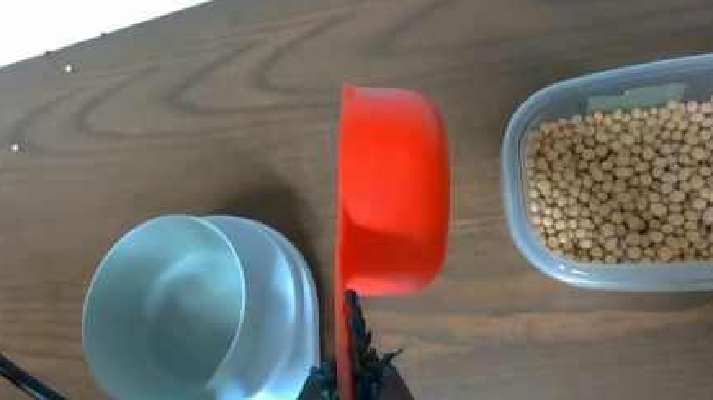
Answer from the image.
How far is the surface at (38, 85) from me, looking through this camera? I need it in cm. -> Approximately 56.3 cm.
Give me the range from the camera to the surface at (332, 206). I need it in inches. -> It's roughly 15.8 in from the lens.
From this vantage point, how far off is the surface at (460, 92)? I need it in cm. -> That's 40.4 cm.
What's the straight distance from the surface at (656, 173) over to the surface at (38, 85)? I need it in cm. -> The distance is about 58.5 cm.
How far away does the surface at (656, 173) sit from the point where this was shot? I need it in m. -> Looks like 0.288 m.
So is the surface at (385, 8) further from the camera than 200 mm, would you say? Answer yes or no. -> Yes.
